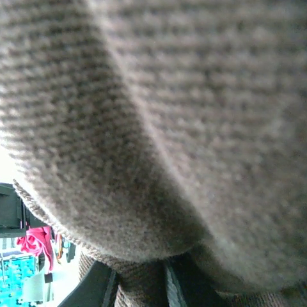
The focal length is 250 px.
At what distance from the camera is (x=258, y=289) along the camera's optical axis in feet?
0.206

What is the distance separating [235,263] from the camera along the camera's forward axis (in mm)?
66

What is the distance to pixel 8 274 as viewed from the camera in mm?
3096

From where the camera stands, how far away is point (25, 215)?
1.446 feet

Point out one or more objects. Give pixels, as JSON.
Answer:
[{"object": "pants", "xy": [153, 115]}]

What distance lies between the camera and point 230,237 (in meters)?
0.061

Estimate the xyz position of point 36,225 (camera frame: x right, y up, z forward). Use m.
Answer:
(-0.214, -0.132, 0.443)

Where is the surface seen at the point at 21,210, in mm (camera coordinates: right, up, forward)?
(-238, -104, 438)

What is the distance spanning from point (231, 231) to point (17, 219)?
45.2 cm

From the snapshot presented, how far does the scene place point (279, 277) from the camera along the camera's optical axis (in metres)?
0.062

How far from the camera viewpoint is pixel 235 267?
0.221 ft

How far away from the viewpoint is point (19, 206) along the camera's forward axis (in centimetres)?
43.2
